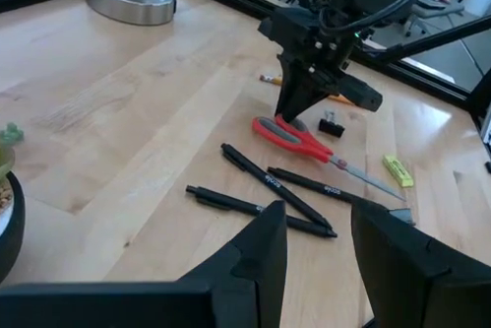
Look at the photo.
- Tell me if the black clip at column 331, row 127 is further right than the fingers.
- Yes.
- After going 170 millimetres forward, am I still short of the black clip at column 331, row 127?
- Yes.
